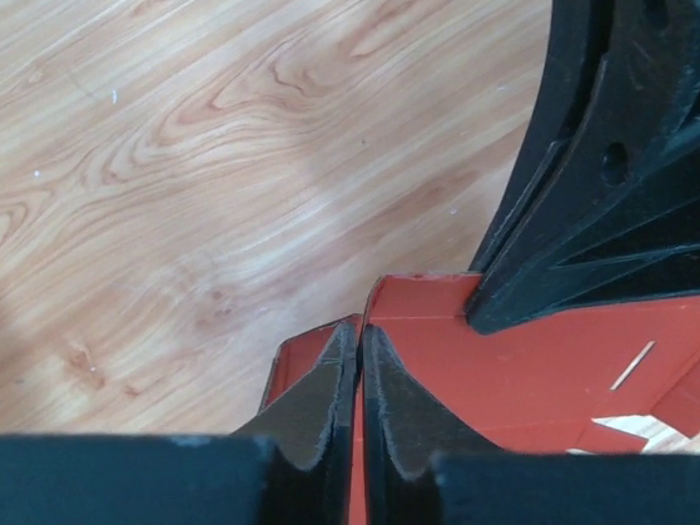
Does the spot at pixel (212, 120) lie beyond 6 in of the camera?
yep
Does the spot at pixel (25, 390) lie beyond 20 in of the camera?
nope
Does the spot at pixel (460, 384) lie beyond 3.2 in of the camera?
yep
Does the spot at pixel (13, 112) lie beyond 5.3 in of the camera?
yep
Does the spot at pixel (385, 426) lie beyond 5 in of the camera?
nope
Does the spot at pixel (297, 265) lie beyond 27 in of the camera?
nope
